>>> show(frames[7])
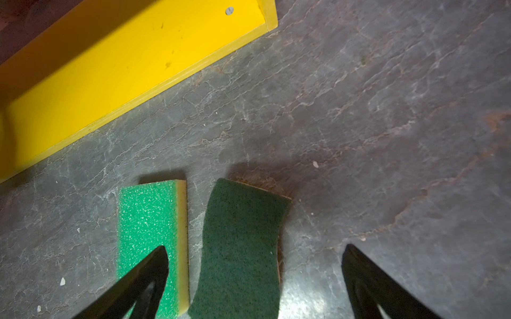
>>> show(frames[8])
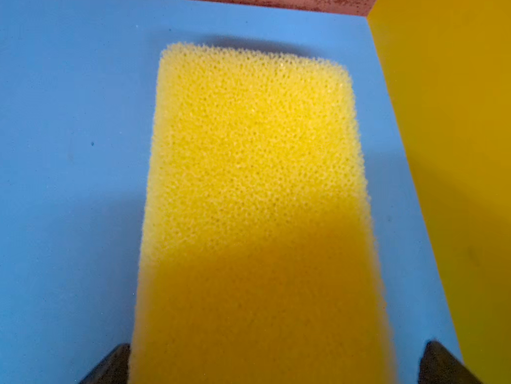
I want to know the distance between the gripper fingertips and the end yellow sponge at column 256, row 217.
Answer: 38mm
